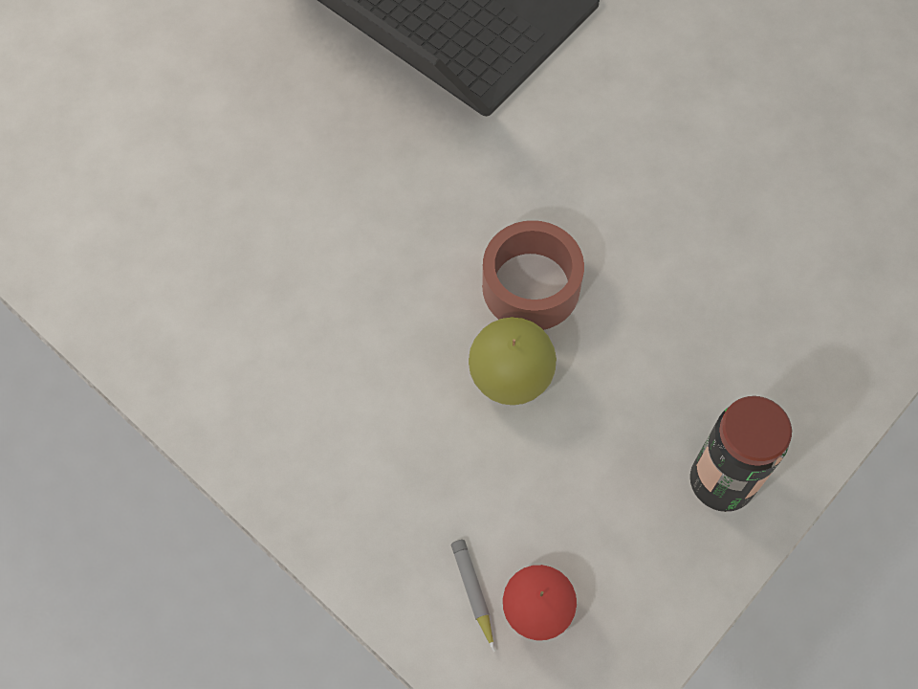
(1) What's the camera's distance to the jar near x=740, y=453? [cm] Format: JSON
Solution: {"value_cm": 95.5}
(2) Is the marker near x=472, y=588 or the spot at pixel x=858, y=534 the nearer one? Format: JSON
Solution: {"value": "marker near x=472, y=588"}
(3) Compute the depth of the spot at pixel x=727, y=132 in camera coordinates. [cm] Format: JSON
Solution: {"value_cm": 125.8}
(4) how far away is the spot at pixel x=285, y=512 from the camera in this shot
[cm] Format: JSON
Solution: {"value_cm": 109.1}
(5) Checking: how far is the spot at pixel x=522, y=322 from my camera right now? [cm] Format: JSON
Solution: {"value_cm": 109.3}
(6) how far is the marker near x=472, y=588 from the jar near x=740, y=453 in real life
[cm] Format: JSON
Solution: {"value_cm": 27.0}
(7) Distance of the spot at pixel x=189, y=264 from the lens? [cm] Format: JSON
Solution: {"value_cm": 119.9}
